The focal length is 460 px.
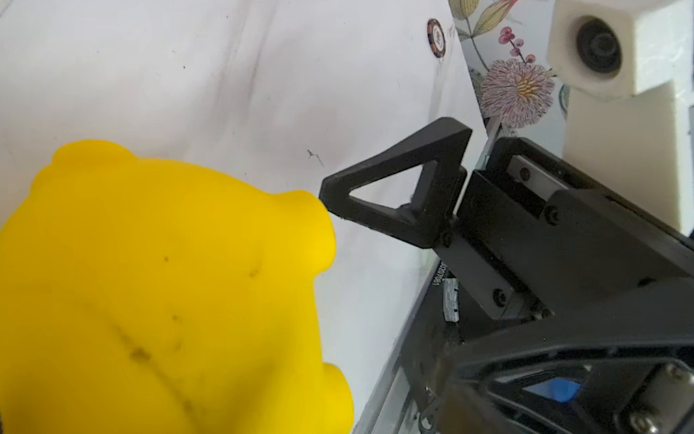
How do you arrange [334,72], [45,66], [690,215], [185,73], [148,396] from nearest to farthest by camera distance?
[148,396] < [45,66] < [690,215] < [185,73] < [334,72]

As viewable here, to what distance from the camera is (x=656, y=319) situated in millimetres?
163

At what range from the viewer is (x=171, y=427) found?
0.091 m

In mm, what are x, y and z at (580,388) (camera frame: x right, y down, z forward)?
(68, 48, 176)

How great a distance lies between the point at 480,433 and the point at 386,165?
0.138m

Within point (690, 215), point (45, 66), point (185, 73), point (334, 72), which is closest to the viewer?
point (45, 66)

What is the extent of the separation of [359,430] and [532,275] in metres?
0.177

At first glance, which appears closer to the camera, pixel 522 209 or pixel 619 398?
pixel 619 398

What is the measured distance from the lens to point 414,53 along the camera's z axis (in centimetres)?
46.8

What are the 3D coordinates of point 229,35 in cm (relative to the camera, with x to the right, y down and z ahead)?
(-6.6, -9.7, 24.7)

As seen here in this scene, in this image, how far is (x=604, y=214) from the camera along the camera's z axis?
0.631 feet

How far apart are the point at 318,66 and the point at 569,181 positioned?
17.3 cm

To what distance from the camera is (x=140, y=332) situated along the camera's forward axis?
90 mm

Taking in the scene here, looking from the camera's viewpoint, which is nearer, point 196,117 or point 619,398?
point 619,398

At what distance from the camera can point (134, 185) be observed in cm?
10.5

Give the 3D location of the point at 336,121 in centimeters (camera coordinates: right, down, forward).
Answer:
(-1.0, -6.5, 33.8)

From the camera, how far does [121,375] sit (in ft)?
0.285

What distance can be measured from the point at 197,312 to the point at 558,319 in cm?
11.6

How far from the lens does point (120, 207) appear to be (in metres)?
0.099

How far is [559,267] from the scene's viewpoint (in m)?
0.207

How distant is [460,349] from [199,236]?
0.326ft

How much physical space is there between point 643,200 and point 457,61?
403 millimetres

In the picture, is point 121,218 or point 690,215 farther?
point 690,215
